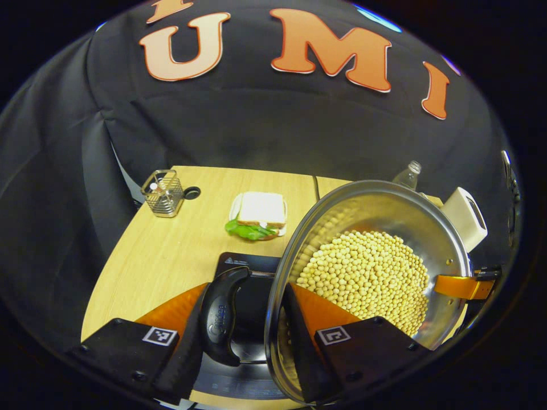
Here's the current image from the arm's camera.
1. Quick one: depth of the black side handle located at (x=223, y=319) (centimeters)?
8.7 centimeters
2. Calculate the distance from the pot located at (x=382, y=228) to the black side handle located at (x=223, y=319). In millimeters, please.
203 millimeters
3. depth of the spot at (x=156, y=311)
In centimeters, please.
7.3 centimeters
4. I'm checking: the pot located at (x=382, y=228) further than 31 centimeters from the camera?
no
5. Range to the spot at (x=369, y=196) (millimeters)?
167 millimeters
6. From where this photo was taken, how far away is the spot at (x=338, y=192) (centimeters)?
14.9 centimeters
